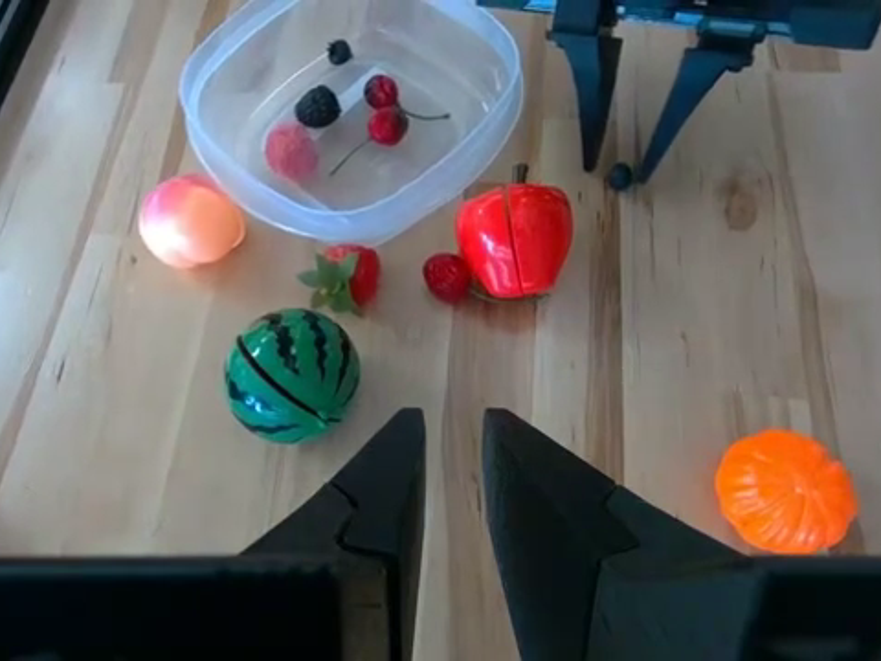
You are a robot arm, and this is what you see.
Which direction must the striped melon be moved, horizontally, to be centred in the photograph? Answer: right
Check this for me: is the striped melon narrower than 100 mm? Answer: Yep
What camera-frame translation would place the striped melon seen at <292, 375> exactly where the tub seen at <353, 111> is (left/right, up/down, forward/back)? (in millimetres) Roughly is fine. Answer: 14 right; 157 up; 121 forward
